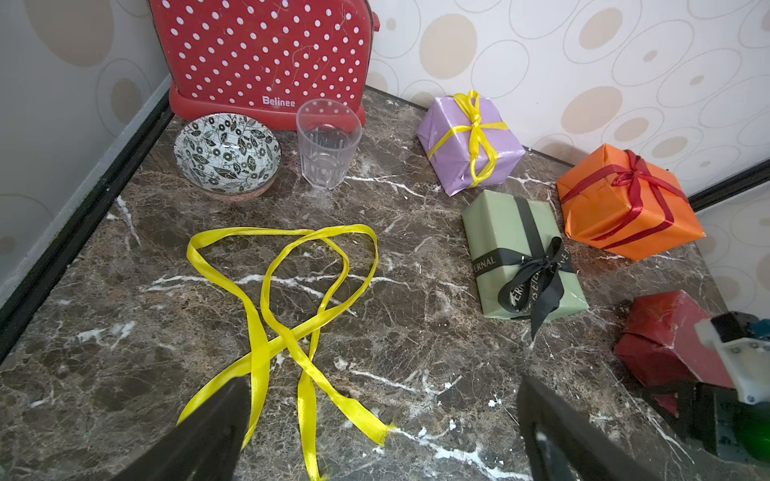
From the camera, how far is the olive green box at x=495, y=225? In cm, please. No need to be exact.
Approximately 39 centimeters.

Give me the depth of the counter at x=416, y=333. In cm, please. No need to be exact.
Looks like 36 centimeters.

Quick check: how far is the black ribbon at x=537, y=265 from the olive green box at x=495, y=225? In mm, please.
It's about 75 millimeters.

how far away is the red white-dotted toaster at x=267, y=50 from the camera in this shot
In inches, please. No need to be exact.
I'd say 13 inches.

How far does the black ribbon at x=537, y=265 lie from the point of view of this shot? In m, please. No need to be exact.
0.36 meters.

